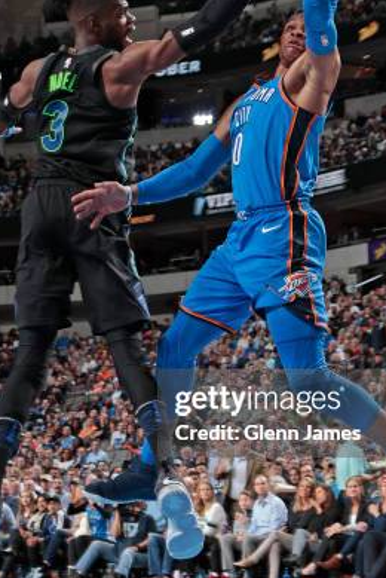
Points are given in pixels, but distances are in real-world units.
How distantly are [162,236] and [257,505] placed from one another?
1060 inches

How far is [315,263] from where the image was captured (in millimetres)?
5180

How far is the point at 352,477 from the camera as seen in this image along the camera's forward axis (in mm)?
12123

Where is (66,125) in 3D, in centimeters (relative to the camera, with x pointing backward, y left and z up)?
(-450, 49, 63)

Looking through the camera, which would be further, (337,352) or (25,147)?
(25,147)

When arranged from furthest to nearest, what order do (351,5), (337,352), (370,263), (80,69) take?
1. (351,5)
2. (370,263)
3. (337,352)
4. (80,69)

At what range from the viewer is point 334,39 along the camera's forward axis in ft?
16.0

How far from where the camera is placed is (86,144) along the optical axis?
4.51 m

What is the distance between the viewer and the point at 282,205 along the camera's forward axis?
5210 mm

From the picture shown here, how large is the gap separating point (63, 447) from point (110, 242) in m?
12.4

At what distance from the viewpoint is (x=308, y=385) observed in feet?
15.9

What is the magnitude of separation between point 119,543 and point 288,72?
10568 mm

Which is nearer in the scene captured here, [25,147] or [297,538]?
[297,538]

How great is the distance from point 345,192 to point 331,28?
2753 cm

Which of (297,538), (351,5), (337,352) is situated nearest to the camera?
(297,538)

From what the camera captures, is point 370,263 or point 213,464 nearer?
point 213,464

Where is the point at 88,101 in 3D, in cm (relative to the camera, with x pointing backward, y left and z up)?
(-447, 40, 71)

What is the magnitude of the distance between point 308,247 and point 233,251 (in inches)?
13.1

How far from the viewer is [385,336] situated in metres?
18.7

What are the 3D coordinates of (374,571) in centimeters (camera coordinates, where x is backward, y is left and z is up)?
(-1213, -188, -291)

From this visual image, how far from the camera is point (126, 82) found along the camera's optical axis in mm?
4398

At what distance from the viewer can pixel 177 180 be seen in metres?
5.32

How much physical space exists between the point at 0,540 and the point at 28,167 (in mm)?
26024
